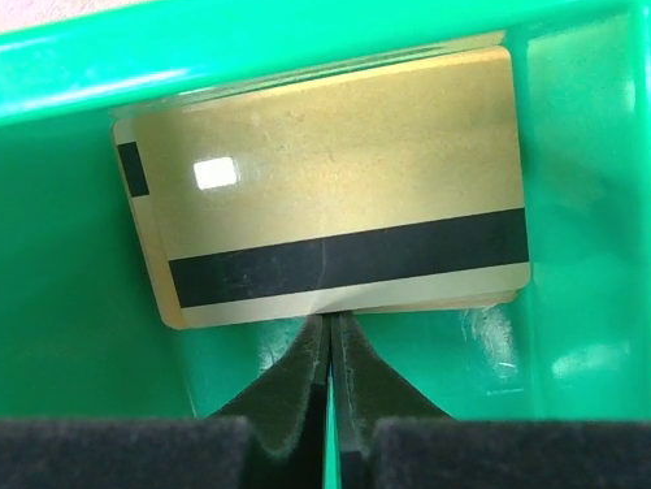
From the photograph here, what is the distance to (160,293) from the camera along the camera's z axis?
0.483 feet

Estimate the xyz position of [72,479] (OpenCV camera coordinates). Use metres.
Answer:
(-0.014, 0.013, 0.032)

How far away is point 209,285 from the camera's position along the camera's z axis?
0.14 meters

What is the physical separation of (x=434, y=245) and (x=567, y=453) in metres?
0.10

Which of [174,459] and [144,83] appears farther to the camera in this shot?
[144,83]

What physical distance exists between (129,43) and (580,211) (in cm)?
8.0

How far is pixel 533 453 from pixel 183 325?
0.417ft

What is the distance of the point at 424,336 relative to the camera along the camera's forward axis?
156 mm

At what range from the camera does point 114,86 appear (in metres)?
0.07

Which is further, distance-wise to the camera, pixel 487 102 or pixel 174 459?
pixel 487 102

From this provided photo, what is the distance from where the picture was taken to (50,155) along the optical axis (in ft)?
0.40

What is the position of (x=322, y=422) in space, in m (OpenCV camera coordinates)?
(0.000, 0.024, 0.076)

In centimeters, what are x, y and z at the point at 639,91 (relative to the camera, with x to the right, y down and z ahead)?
(4.0, -2.0, 7.2)

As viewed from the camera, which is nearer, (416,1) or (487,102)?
(416,1)

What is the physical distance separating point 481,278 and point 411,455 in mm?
109

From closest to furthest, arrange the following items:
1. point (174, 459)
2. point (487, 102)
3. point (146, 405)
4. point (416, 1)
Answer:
point (174, 459)
point (416, 1)
point (487, 102)
point (146, 405)

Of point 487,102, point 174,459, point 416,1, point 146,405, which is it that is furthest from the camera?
point 146,405

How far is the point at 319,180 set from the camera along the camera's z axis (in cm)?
13.4

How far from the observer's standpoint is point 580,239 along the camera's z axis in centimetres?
10.5

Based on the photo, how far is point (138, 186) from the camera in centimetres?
13.9

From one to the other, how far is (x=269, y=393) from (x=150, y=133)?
0.08 metres

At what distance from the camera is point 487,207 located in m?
0.13

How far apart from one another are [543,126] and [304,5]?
0.213 ft
